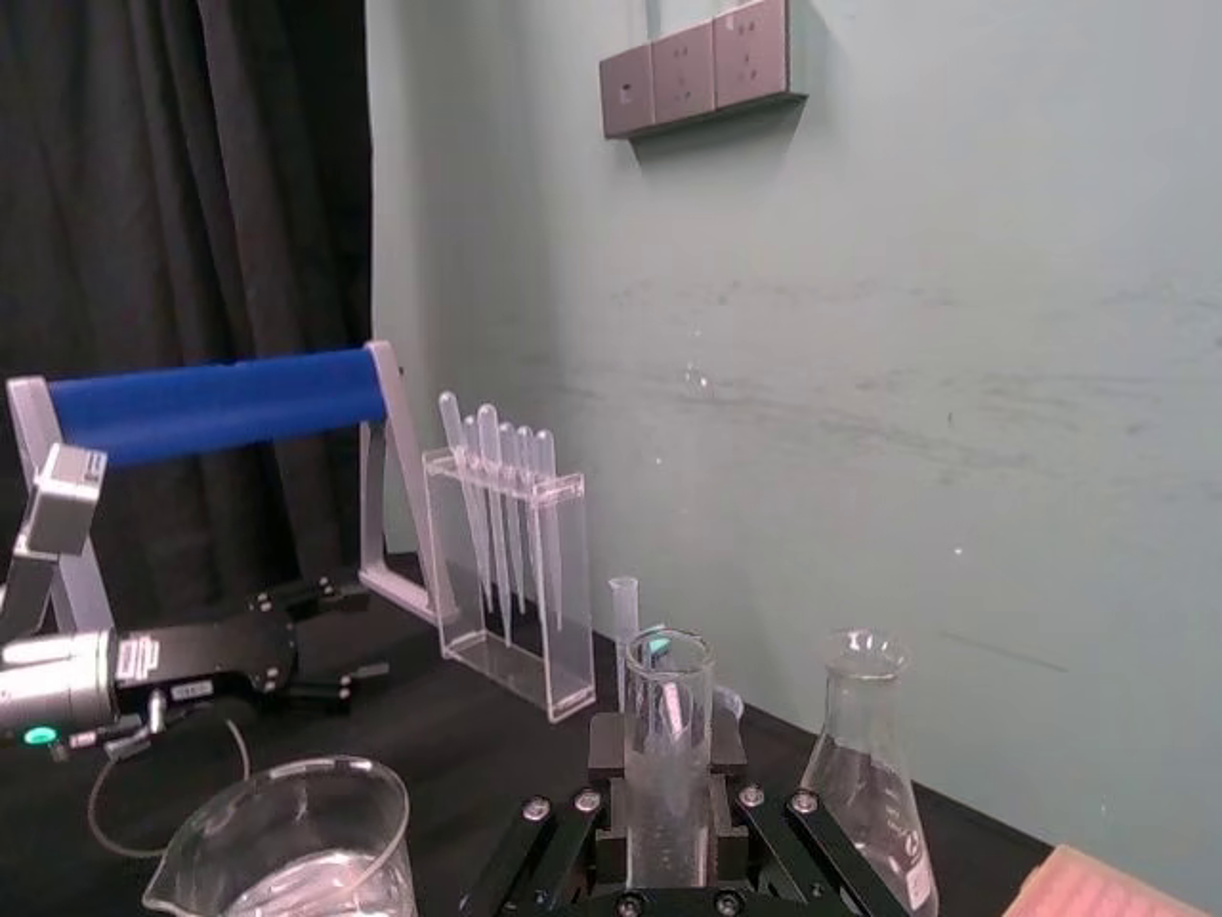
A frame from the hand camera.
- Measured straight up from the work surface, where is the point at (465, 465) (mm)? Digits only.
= 181
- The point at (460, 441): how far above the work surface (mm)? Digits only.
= 198
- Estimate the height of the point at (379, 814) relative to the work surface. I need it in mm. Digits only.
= 104
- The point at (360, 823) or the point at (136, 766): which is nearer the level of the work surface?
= point at (136, 766)
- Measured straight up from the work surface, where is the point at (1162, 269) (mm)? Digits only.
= 311
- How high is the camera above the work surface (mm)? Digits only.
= 341
